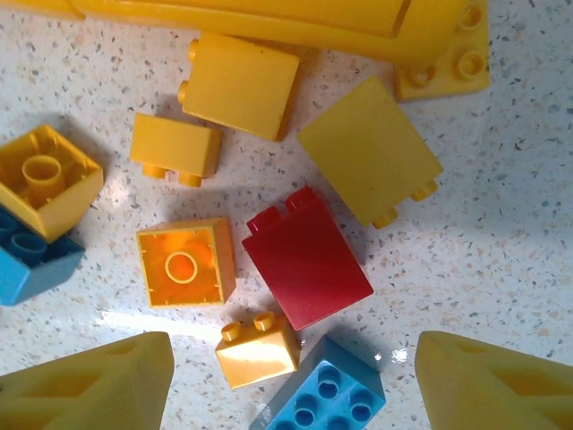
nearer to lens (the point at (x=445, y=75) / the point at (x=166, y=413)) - The point at (x=445, y=75).
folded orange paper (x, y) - Not found.
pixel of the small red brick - (x=307, y=258)
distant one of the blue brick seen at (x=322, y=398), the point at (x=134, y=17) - The blue brick seen at (x=322, y=398).
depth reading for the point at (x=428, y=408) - 0.087 m.
